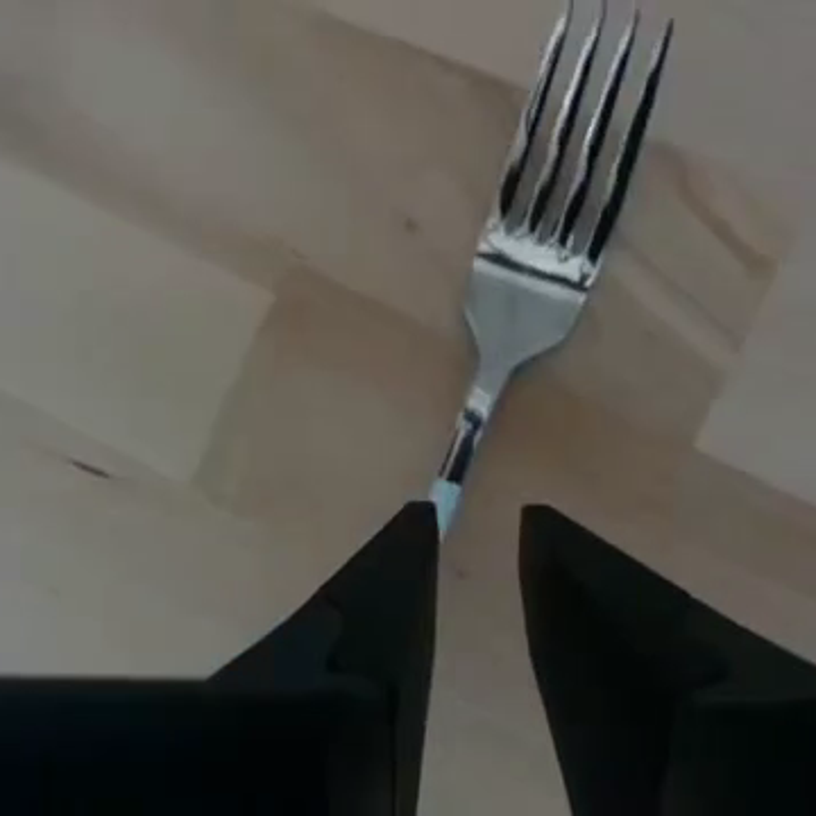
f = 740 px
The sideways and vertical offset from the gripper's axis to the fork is 1 centimeter right and 4 centimeters up.
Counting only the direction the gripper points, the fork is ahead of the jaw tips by 3 centimeters.
